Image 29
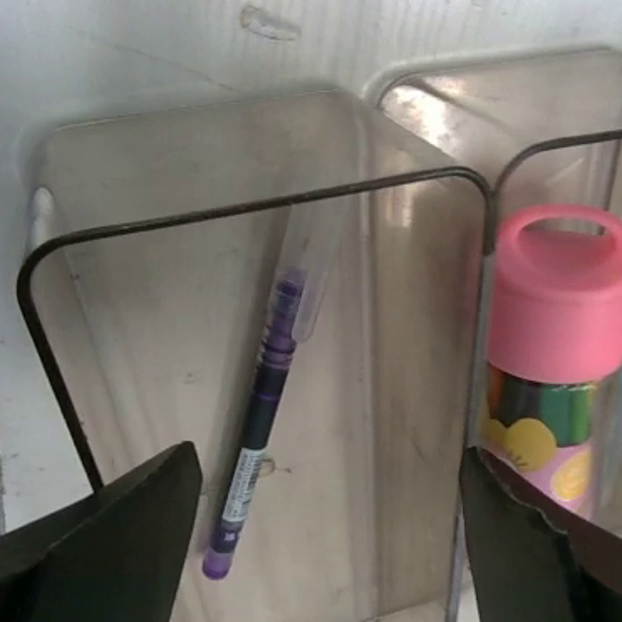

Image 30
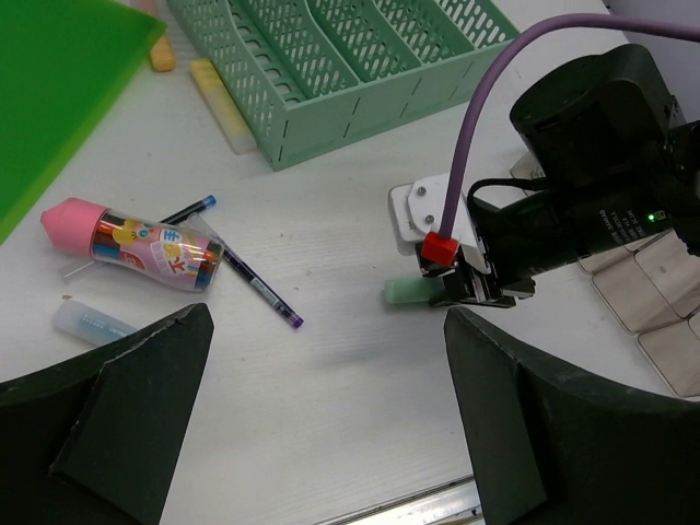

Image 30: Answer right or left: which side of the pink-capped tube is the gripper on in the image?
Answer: right
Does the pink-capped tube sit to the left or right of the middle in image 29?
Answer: right
